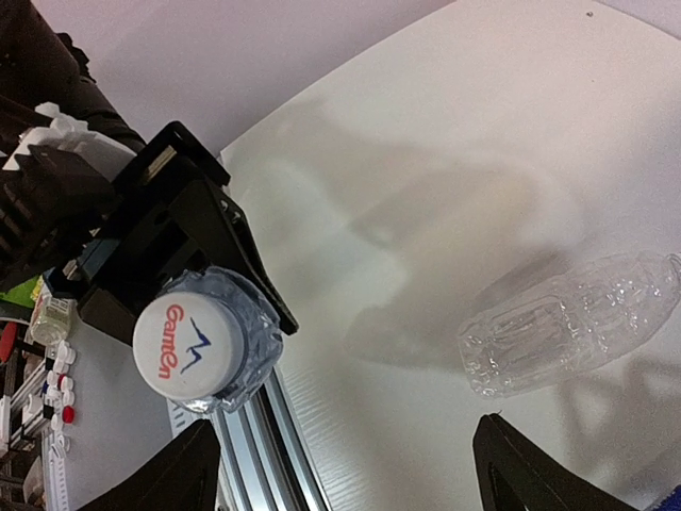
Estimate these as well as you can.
(1) For the surface at (x=151, y=40) and the surface at (x=324, y=338), how much farther from the camera is the first (inches)? Roughly is fine. Tell me briefly.
Solution: Around 5 inches, I think.
(2) How far back from the lens is the surface at (x=175, y=146) (inches)? Roughly is fine. Tell me briefly.
Solution: Maybe 6 inches.
(3) What's the distance to the surface at (x=361, y=266) from the camera position (inches)? Roughly is fine. Answer in a sentence.
Solution: I'd estimate 14 inches.
